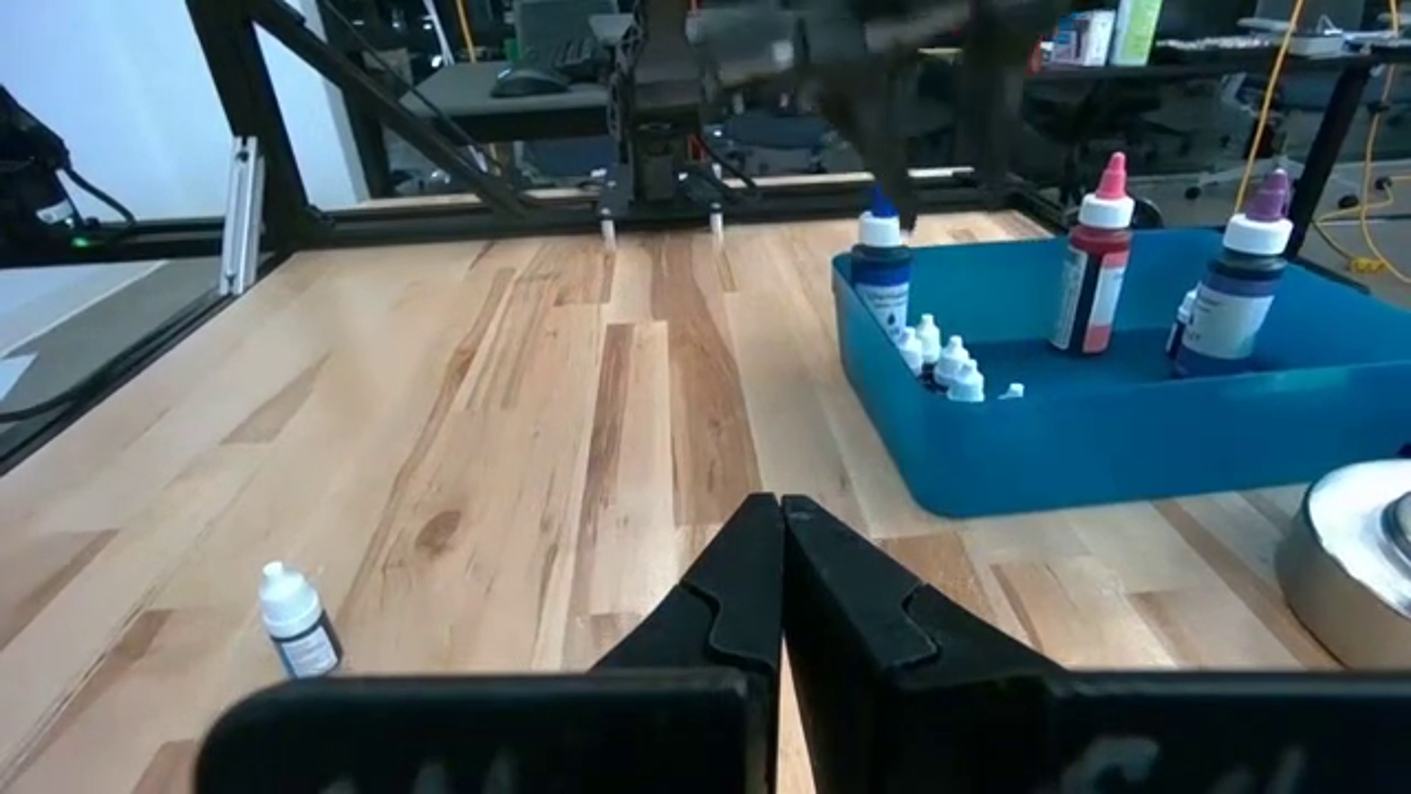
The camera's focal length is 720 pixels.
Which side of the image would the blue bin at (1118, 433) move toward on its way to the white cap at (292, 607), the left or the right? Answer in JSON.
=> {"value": "left"}
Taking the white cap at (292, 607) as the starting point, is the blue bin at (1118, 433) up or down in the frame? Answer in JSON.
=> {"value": "up"}
